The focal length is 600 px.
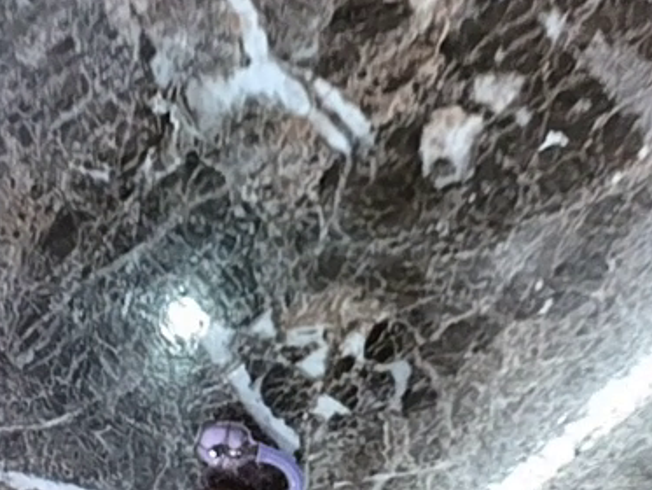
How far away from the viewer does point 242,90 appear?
0.125 metres

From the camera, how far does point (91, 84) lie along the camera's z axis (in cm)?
12.8

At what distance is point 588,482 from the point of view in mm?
128

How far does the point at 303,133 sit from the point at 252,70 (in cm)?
1.8

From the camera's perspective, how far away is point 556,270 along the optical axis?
123 millimetres

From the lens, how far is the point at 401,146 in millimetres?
123

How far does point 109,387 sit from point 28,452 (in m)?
0.035

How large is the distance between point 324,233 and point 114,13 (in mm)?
70

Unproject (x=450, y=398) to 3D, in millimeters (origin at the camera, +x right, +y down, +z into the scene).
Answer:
(27, 34, 129)

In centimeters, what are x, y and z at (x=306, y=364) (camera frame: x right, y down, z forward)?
(-0.4, 2.6, 13.1)

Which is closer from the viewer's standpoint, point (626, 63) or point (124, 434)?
point (626, 63)

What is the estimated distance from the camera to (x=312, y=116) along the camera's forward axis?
12.4 cm

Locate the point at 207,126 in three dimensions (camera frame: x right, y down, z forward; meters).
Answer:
(-0.026, -0.025, 0.127)

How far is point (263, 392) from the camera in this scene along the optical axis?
0.133m

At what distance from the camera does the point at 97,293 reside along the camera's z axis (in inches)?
5.28

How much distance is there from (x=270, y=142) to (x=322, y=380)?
5.3 cm

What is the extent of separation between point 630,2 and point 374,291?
8.6cm

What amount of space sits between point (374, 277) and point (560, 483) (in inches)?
2.68

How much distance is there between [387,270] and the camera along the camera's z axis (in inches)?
4.98
